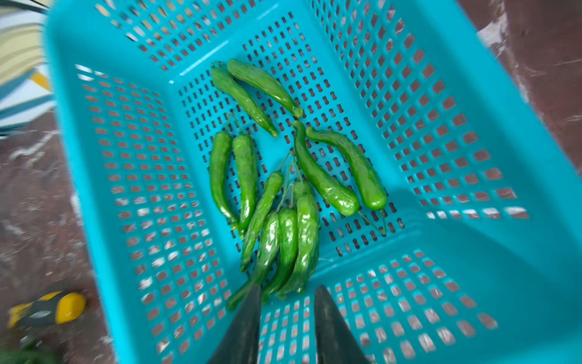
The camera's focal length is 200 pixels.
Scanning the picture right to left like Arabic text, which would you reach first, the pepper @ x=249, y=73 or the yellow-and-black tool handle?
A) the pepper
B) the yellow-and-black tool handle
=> A)
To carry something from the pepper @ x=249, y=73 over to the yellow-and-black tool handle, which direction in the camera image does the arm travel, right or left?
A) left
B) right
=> A)
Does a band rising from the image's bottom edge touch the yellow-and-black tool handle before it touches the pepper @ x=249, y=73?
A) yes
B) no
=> A)
